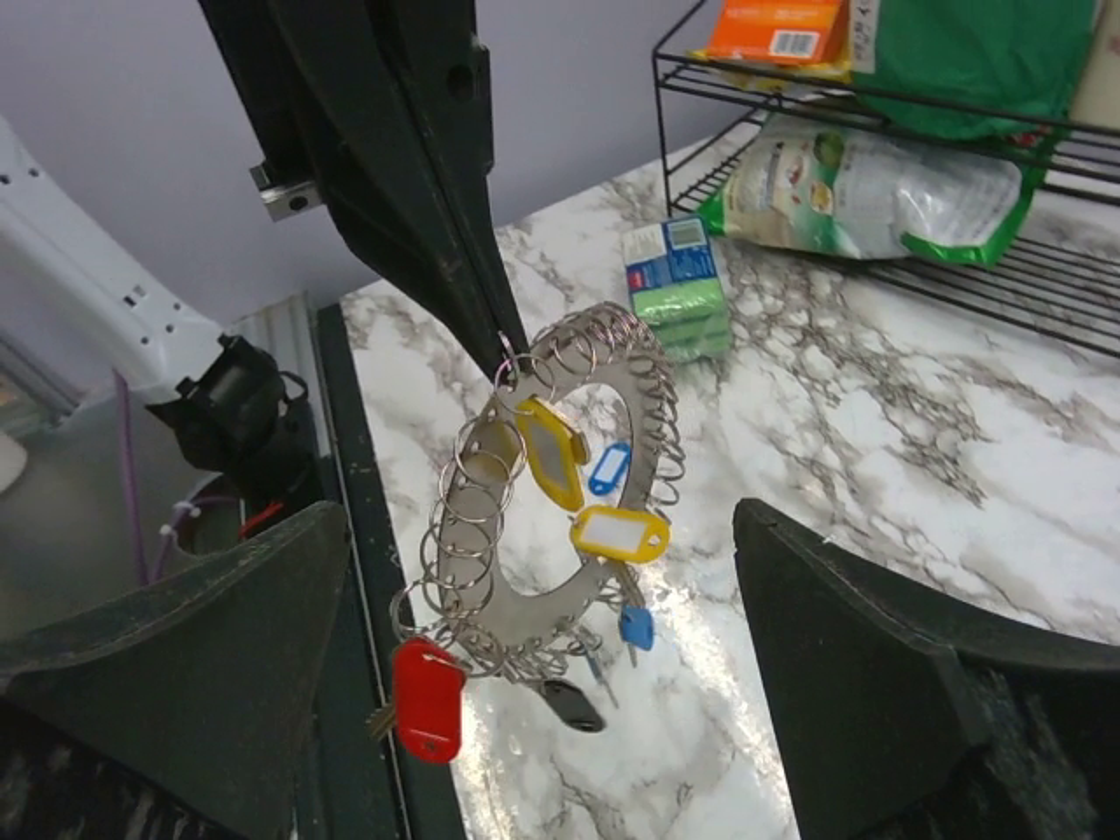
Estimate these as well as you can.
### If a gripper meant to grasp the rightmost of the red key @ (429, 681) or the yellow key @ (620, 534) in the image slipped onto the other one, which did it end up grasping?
the red key

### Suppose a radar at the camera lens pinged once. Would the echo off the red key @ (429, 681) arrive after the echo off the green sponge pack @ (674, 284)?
no

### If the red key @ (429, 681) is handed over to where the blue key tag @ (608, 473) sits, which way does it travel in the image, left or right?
right

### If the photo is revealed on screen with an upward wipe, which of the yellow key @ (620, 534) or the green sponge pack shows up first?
the yellow key

